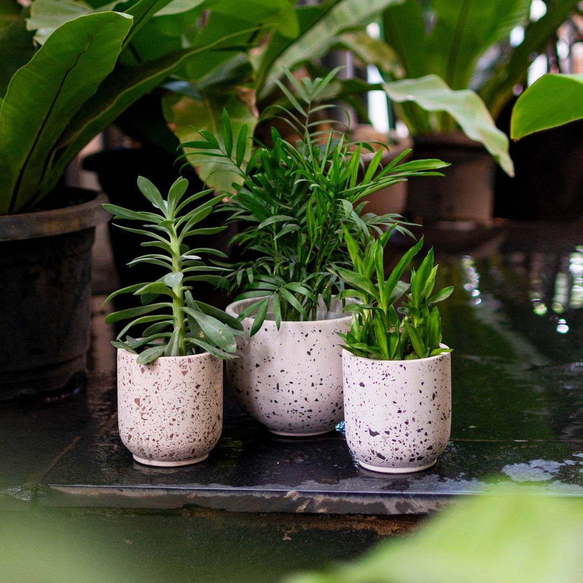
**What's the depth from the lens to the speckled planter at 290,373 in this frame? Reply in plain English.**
From the look of it, the speckled planter at 290,373 is 119.4 cm from the camera.

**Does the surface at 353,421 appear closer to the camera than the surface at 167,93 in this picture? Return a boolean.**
true

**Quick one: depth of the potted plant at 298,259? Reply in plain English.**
From the lens, the potted plant at 298,259 is about 121.0 cm away.

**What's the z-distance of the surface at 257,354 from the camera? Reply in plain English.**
The surface at 257,354 appears at a camera distance of 120.2 cm.

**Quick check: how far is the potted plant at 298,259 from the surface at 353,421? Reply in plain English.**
The distance of the potted plant at 298,259 from the surface at 353,421 is about 20.3 cm.

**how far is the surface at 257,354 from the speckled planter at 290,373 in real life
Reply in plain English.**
A straight line from the speckled planter at 290,373 to the surface at 257,354 would be 4.4 cm long.

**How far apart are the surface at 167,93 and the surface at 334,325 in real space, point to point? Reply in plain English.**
The distance of the surface at 167,93 from the surface at 334,325 is about 60.8 cm.

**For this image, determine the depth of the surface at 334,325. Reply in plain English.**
From the viewpoint of this photo, the surface at 334,325 is 119.7 cm away.

